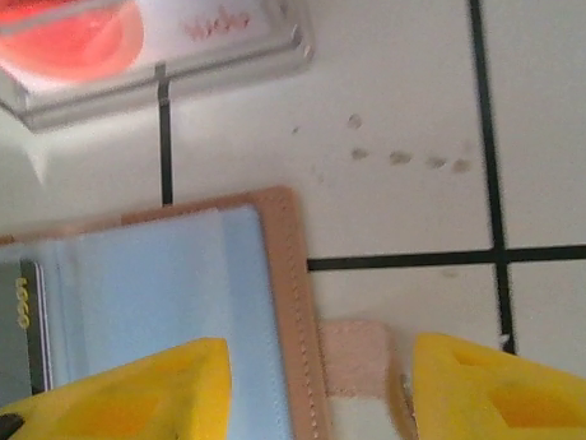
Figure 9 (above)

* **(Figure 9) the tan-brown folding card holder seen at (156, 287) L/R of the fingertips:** left
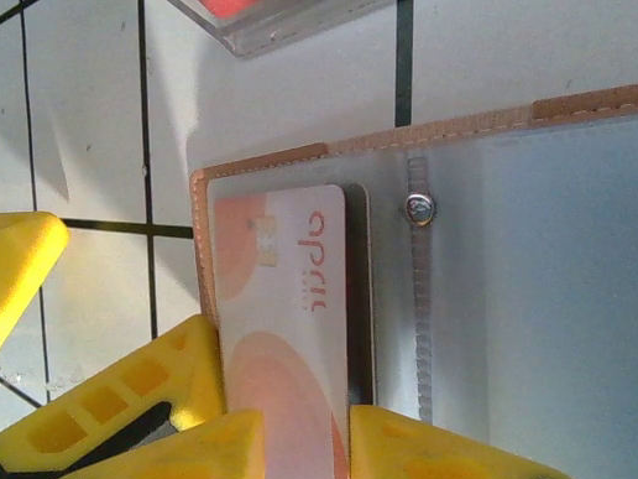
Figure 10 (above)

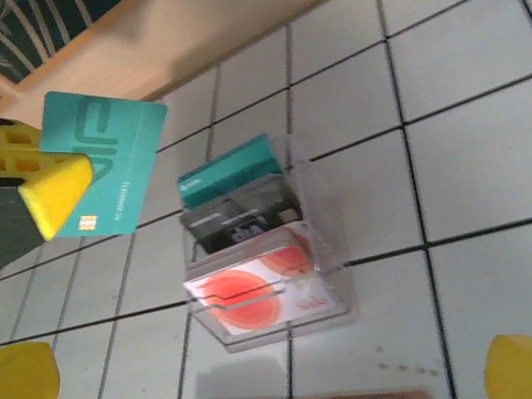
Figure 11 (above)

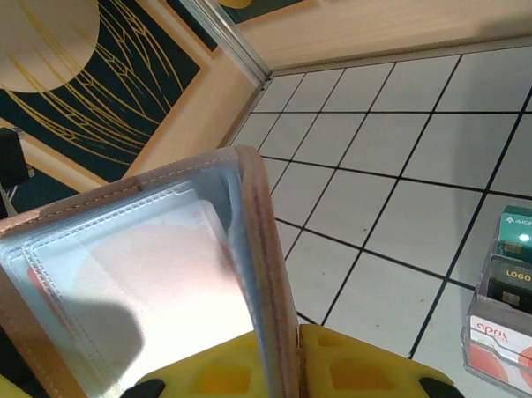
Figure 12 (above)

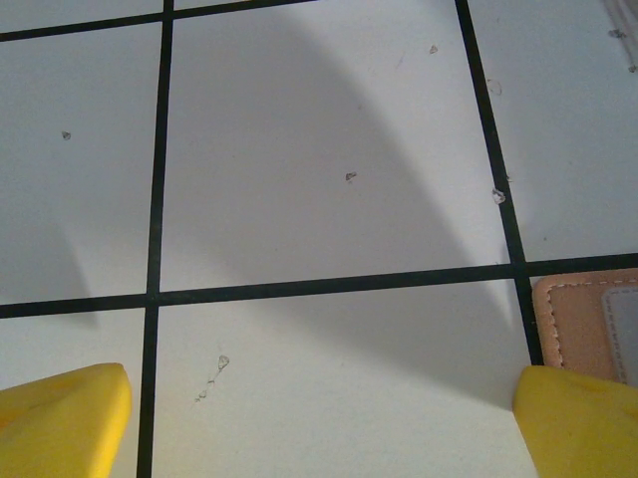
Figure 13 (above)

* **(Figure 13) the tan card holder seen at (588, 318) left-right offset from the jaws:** right: 65 millimeters
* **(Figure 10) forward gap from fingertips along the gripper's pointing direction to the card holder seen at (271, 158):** 61 millimeters
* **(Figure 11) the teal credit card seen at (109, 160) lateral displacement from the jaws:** left: 75 millimeters
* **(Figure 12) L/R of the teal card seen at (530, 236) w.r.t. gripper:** right
